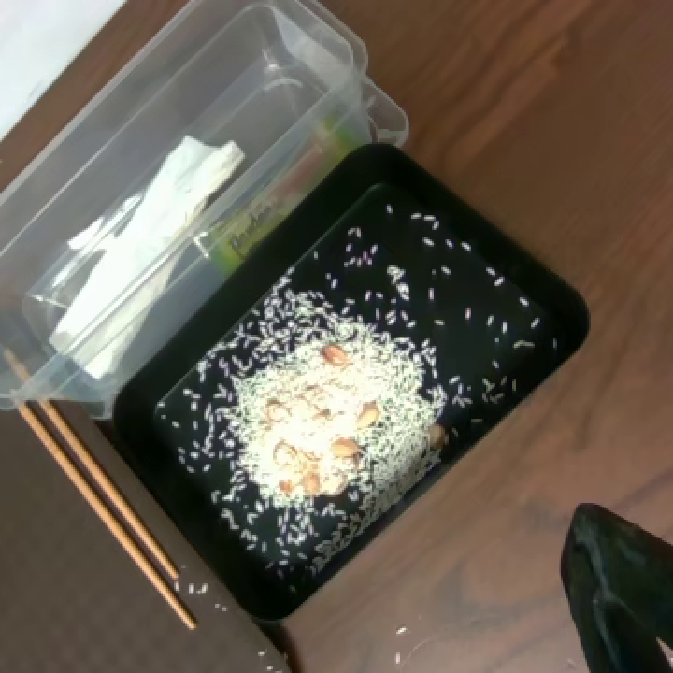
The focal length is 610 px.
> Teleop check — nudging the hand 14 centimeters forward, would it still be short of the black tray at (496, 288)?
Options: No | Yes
Yes
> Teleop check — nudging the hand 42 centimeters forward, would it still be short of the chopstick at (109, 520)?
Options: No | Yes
No
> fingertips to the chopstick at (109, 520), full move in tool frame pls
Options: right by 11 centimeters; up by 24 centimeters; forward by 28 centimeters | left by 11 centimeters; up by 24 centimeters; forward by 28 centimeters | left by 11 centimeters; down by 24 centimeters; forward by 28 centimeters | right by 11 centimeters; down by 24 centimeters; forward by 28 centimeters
left by 11 centimeters; down by 24 centimeters; forward by 28 centimeters
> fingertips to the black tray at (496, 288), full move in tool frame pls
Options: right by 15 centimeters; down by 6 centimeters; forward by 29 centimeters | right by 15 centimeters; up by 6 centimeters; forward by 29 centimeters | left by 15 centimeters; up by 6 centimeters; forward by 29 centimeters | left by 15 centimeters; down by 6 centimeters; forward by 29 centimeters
right by 15 centimeters; down by 6 centimeters; forward by 29 centimeters
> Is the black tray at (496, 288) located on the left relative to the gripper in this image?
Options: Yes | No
No
